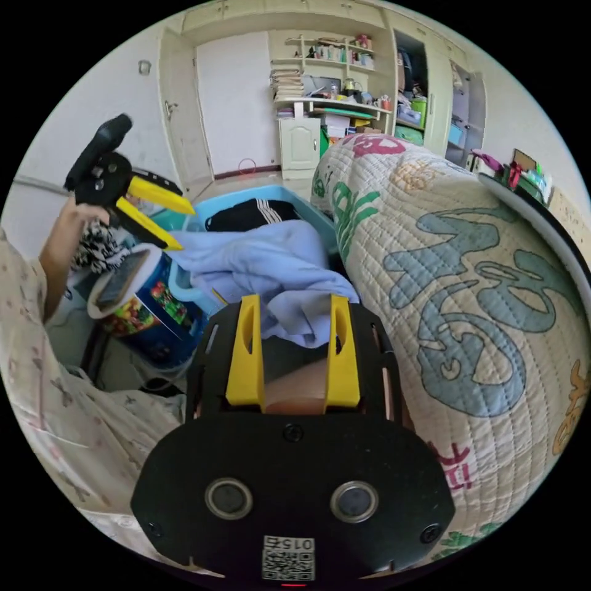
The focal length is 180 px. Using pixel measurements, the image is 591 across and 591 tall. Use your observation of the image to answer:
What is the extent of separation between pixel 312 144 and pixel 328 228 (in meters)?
1.642

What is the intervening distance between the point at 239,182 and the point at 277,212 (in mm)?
1749

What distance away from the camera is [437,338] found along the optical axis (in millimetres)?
110

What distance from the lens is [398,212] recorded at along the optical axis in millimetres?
159

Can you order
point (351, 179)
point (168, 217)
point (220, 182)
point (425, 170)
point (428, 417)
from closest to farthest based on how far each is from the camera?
point (428, 417) < point (425, 170) < point (351, 179) < point (168, 217) < point (220, 182)

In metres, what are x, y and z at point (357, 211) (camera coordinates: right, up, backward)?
(0.082, 0.114, -0.202)

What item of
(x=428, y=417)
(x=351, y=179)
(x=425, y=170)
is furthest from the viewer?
(x=351, y=179)

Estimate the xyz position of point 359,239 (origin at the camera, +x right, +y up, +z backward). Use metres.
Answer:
(0.077, 0.072, -0.192)

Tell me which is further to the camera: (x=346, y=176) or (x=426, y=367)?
(x=346, y=176)

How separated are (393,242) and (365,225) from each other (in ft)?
0.151

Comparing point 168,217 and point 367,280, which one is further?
point 168,217

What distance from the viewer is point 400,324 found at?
0.477 feet

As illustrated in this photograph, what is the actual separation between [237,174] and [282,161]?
0.821m

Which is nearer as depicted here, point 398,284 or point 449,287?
point 449,287

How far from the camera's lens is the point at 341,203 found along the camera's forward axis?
257 mm

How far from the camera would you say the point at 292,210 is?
56.7cm

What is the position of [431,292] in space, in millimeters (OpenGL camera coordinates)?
(115, 6, -119)

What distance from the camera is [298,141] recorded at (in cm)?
132.2

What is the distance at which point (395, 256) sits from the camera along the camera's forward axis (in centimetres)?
15.2

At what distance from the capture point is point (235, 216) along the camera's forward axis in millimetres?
528

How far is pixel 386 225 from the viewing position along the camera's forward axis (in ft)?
0.539

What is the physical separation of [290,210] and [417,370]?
0.589 m

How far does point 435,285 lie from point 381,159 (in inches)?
8.70
